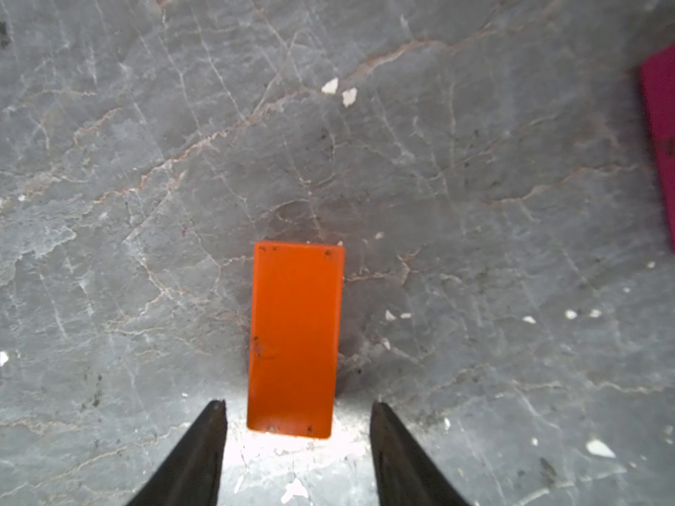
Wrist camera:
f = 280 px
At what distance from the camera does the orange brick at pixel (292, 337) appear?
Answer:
Approximately 9.2 centimeters.
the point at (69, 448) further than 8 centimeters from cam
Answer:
yes
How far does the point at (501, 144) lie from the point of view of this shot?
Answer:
About 10.4 centimeters.
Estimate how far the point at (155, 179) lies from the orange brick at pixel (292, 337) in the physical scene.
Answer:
roughly 7.6 centimeters
